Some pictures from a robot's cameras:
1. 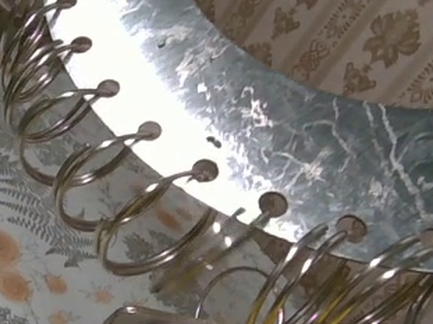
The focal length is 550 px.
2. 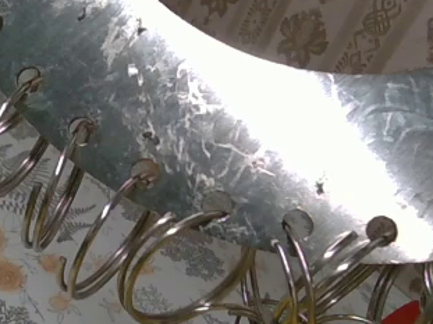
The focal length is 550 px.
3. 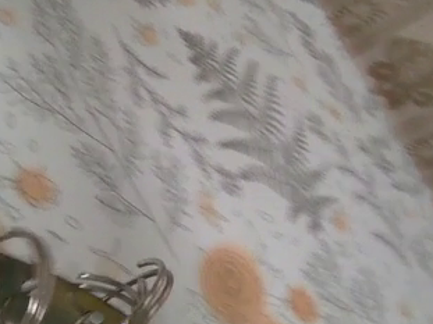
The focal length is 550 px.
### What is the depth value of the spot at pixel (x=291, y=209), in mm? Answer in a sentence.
The photo places the spot at pixel (x=291, y=209) at a depth of 355 mm.

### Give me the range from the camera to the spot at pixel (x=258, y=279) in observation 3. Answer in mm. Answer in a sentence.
Measured from the camera, the spot at pixel (x=258, y=279) in observation 3 is 308 mm away.

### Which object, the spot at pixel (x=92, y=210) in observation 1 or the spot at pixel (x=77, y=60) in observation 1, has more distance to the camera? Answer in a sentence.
Seen from the camera, of the spot at pixel (x=92, y=210) in observation 1 and the spot at pixel (x=77, y=60) in observation 1 the further one is the spot at pixel (x=92, y=210) in observation 1.

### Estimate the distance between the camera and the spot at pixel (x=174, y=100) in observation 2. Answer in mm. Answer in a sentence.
Looking through the camera, the spot at pixel (x=174, y=100) in observation 2 is about 81 mm away.

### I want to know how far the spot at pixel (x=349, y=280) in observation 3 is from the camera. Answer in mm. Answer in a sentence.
The range from the camera to the spot at pixel (x=349, y=280) in observation 3 is 369 mm.

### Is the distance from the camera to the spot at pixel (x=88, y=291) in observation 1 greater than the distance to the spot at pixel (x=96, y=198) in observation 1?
No.

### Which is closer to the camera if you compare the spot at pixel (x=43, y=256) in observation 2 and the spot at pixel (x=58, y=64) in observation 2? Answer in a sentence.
Between the spot at pixel (x=43, y=256) in observation 2 and the spot at pixel (x=58, y=64) in observation 2, the lens is nearest to the spot at pixel (x=58, y=64) in observation 2.

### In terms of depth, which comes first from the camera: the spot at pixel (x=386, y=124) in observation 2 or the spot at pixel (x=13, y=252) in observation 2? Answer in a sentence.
When the spot at pixel (x=386, y=124) in observation 2 and the spot at pixel (x=13, y=252) in observation 2 are compared by distance to the camera, the closer is the spot at pixel (x=386, y=124) in observation 2.

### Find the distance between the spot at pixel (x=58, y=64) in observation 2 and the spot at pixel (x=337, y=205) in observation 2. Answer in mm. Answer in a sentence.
A straight line from the spot at pixel (x=58, y=64) in observation 2 to the spot at pixel (x=337, y=205) in observation 2 would be 47 mm long.

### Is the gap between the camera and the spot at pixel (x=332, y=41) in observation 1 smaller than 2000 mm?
Yes.

